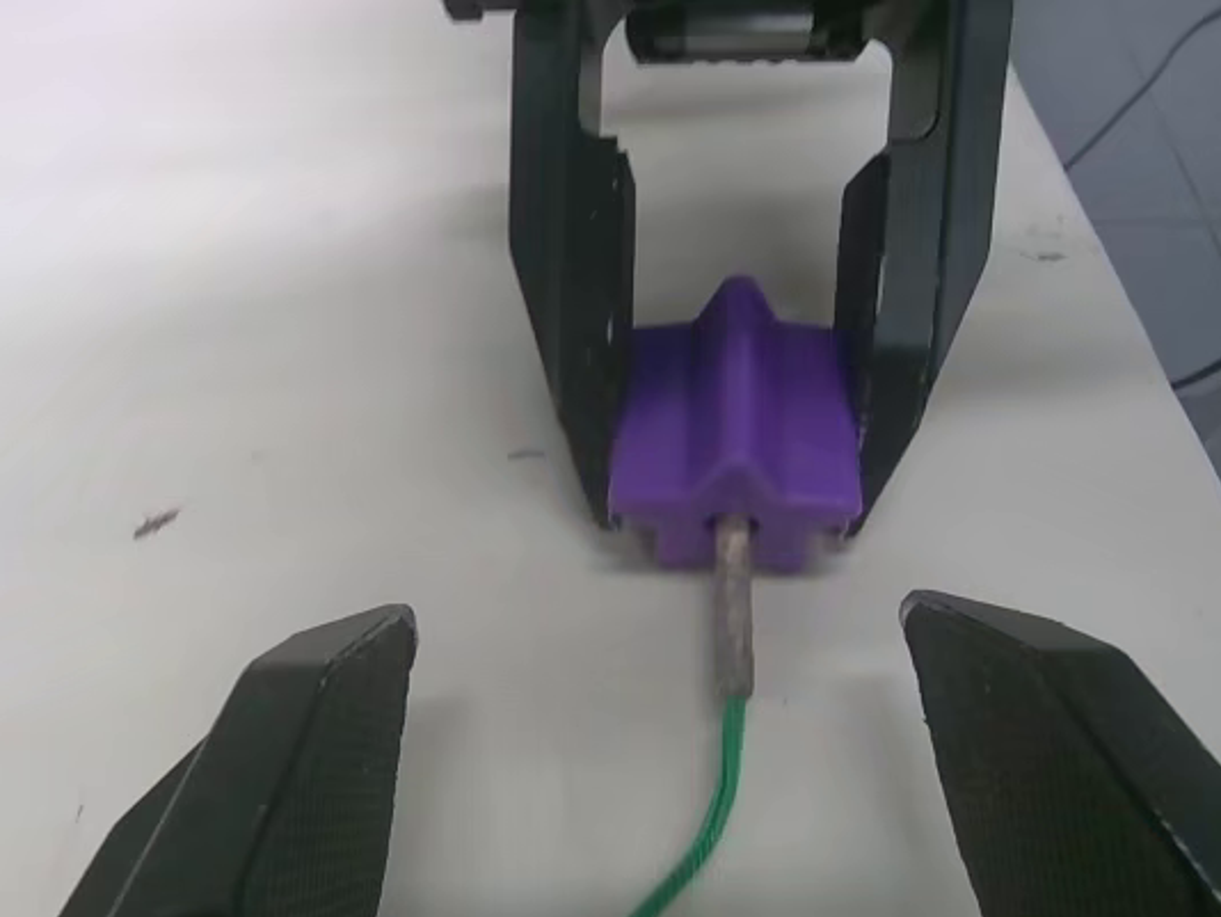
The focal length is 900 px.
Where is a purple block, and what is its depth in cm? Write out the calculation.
Location: (735, 421)
Edges: (735, 513), (745, 278)
Span in the image = √((745 - 735)² + (513 - 278)²) = 235 px
True span ≈ 3.1 cm
Distance from the camera = focal length × true span / span in the image = 900 × 3.1 / 235 = 11.9 cm
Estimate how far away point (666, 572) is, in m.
0.128
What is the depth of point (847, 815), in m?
0.108
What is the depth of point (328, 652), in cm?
8.1
